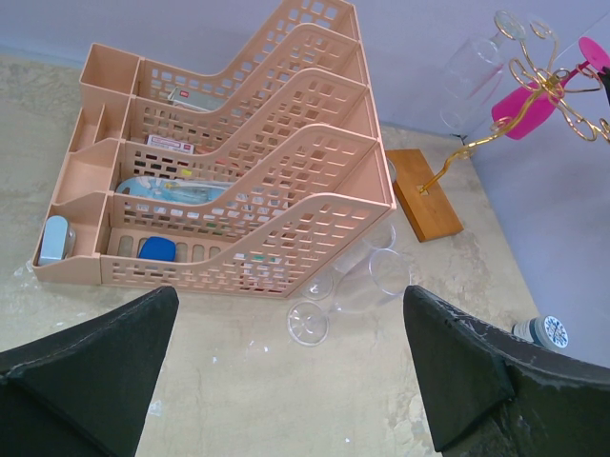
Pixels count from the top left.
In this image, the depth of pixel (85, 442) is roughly 8.6 centimetres.
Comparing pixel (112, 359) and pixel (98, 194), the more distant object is pixel (98, 194).
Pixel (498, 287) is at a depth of 77.7 centimetres.
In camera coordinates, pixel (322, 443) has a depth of 48.6 centimetres.
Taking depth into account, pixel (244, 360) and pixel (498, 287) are 56.4 centimetres apart.
